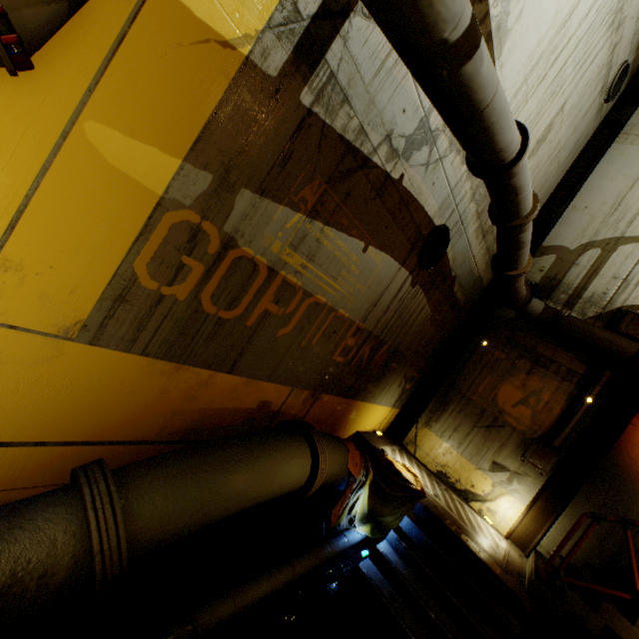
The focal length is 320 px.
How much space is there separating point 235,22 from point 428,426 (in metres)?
8.89

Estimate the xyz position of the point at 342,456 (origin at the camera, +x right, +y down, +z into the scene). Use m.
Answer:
(0.35, 2.05, 4.78)

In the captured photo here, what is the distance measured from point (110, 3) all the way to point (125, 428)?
11.3 feet

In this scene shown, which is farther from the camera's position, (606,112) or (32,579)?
(606,112)

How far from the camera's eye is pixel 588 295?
7.64m

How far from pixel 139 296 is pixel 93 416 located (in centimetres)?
131

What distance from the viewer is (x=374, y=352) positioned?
6.29 meters

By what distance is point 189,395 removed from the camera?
3.72m

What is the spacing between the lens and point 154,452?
3.79m

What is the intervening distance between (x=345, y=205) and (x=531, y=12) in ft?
12.8

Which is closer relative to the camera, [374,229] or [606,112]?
[374,229]

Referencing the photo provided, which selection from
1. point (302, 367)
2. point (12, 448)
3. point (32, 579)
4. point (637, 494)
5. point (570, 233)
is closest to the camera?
point (32, 579)

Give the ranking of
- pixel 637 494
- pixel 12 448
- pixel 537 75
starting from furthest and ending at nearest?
pixel 637 494, pixel 537 75, pixel 12 448

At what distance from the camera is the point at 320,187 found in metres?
3.51

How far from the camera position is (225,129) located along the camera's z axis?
261 cm

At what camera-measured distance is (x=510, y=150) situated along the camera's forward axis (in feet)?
11.0

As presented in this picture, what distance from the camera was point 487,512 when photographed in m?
7.45

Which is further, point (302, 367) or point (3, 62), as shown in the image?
point (302, 367)

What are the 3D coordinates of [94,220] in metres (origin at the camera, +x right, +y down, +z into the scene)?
(-1.64, -0.72, 2.33)

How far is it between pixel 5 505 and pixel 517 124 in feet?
18.6

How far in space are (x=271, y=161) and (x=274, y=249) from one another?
2.87 ft

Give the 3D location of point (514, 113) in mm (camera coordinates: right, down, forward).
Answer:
(3303, -3489, 5406)

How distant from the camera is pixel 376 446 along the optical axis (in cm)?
741
